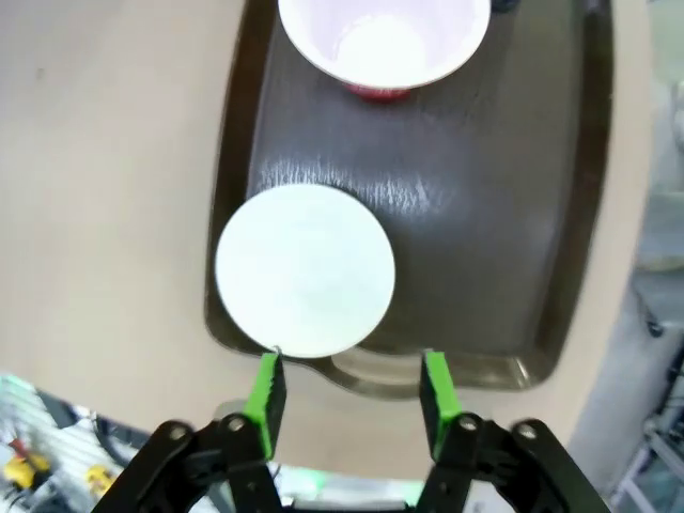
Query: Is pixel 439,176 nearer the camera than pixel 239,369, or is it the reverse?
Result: pixel 439,176
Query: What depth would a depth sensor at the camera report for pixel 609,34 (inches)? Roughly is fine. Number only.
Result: 9
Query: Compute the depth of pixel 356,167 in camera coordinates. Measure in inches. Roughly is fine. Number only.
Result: 11
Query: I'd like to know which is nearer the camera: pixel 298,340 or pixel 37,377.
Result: pixel 298,340
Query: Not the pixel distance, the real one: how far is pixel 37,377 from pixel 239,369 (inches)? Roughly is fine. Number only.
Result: 11
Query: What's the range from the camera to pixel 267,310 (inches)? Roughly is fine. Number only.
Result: 10
